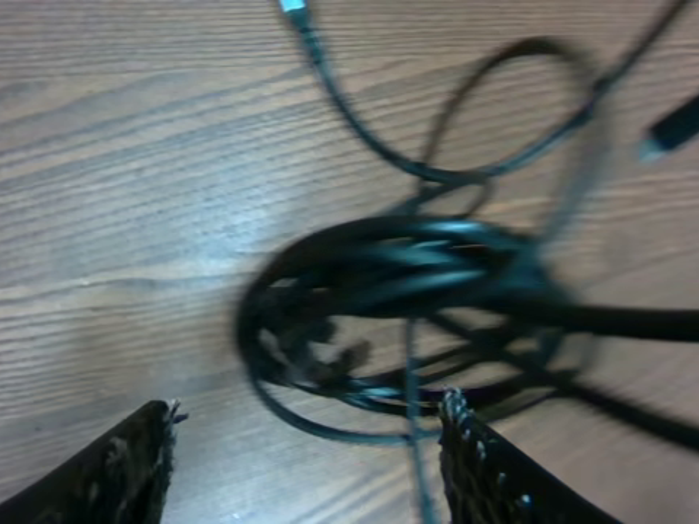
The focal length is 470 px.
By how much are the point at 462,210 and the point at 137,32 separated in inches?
10.05

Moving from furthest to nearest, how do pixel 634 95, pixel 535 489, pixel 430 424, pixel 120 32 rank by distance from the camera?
pixel 634 95 > pixel 430 424 > pixel 120 32 > pixel 535 489

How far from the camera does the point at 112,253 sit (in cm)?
27.2

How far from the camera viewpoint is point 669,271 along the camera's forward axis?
1.449ft

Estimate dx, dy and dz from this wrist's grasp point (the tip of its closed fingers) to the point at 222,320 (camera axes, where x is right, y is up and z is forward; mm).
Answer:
(-72, -3, 197)

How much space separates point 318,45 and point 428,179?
0.410ft

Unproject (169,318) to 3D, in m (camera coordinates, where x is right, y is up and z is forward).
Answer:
(-0.110, -0.034, 0.281)

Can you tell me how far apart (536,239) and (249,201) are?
23.1 centimetres

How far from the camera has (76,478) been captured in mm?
60

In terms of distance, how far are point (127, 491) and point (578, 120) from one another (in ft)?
1.465

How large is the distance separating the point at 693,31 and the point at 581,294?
0.997ft

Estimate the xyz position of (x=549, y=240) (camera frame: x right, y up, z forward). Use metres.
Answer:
(0.161, 0.017, 0.395)

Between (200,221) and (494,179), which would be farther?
(494,179)

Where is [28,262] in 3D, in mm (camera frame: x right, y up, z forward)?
(-183, 0, 255)

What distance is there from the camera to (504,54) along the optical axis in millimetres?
396

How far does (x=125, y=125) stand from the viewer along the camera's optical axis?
11.07 inches

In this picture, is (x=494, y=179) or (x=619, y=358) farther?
(x=619, y=358)

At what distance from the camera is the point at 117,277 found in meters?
0.272

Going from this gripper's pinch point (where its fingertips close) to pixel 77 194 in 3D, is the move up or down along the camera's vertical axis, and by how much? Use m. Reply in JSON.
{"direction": "up", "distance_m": 0.074}

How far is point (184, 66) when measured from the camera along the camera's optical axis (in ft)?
0.978

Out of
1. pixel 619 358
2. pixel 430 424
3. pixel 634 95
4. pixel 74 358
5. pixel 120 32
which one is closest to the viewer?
pixel 74 358

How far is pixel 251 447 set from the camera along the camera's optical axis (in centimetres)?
29.2

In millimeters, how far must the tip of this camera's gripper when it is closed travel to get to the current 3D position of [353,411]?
234

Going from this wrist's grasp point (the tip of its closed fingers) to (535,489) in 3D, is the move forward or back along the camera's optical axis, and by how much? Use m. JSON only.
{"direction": "back", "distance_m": 0.031}

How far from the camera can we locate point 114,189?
275 millimetres

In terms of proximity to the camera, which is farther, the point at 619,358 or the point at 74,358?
the point at 619,358

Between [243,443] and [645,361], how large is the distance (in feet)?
1.133
